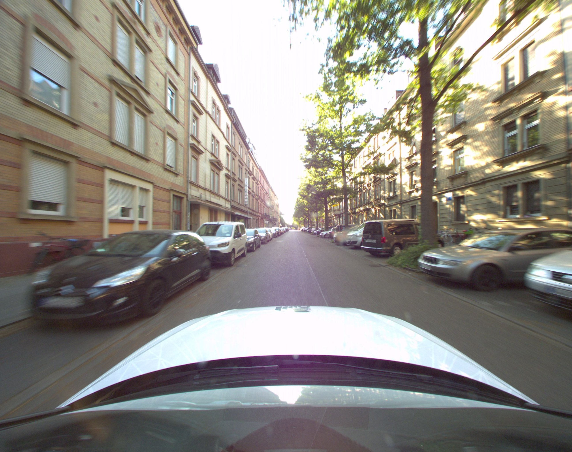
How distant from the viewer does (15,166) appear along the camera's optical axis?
6006 mm

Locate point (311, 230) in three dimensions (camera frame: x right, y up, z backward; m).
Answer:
(5.48, -1.55, -55.02)

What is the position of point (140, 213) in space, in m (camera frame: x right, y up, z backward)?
(-8.09, 0.57, -11.59)

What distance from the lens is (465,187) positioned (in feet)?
49.0

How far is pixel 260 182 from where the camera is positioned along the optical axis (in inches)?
2013

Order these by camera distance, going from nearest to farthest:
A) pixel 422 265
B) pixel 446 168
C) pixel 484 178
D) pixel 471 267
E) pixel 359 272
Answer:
pixel 471 267 < pixel 422 265 < pixel 359 272 < pixel 484 178 < pixel 446 168

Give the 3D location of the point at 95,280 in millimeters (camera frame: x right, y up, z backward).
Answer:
(-2885, -810, -3176)

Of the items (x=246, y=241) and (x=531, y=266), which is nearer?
(x=531, y=266)

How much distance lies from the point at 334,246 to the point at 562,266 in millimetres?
13842

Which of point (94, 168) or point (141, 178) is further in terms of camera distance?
point (141, 178)

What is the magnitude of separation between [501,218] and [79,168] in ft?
66.8

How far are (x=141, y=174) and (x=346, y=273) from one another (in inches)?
438

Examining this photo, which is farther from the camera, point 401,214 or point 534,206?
point 401,214

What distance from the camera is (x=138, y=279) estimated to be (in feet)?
11.2

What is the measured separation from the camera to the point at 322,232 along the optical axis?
3026 cm

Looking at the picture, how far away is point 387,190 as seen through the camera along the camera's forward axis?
27042mm

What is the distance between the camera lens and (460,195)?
15.5 meters

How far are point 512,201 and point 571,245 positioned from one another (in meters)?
10.5

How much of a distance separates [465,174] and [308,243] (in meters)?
12.5

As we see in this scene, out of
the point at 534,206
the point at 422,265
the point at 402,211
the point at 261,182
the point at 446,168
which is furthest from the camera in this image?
the point at 261,182

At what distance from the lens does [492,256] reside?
16.4ft

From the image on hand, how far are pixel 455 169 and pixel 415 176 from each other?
211 inches

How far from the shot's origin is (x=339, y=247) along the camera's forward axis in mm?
16715
